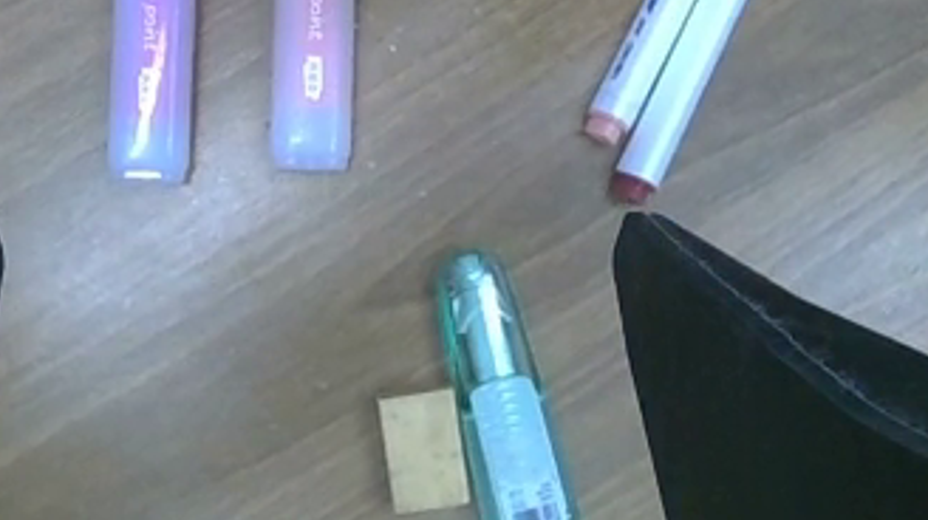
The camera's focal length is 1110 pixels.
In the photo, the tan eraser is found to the right of the gripper.
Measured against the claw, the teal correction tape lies right.
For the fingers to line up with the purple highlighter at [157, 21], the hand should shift 1.9 inches left.
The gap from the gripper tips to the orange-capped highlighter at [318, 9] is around 7.0 inches.
